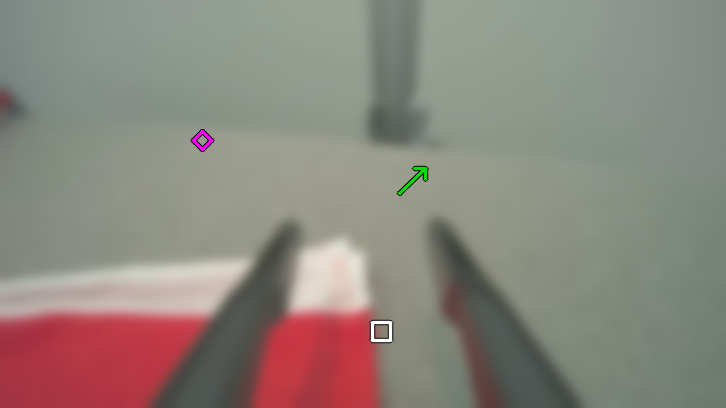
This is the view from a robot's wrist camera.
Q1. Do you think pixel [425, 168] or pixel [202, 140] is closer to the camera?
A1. Pixel [425, 168]

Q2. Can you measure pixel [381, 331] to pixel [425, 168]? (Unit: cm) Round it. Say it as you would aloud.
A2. Twelve centimetres

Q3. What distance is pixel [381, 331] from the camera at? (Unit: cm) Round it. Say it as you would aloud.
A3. Fourteen centimetres

